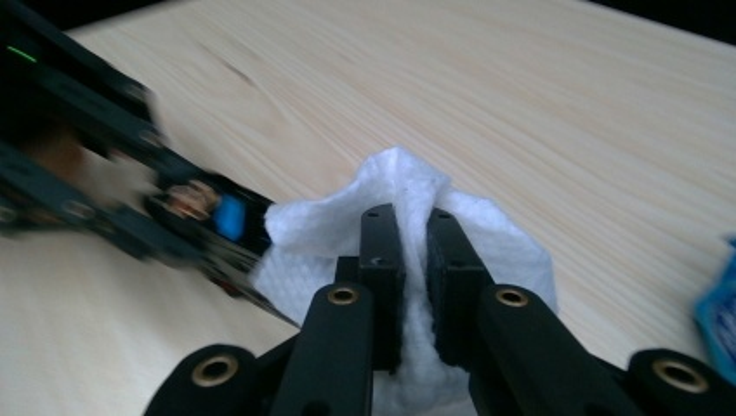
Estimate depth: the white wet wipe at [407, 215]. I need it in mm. 100
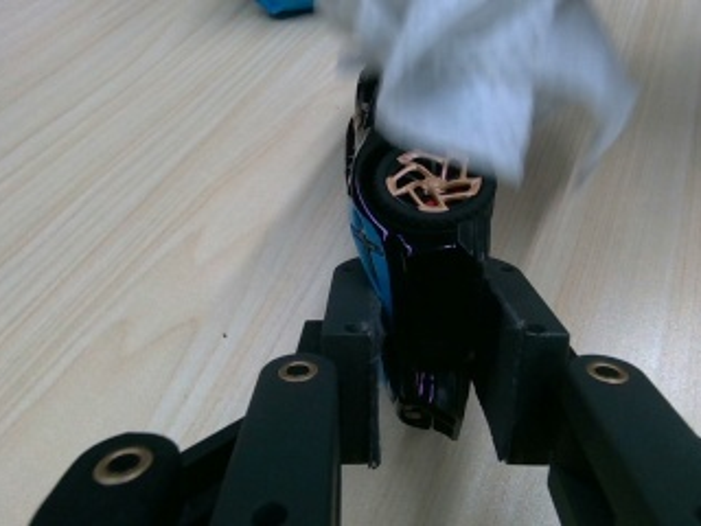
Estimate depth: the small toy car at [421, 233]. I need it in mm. 76
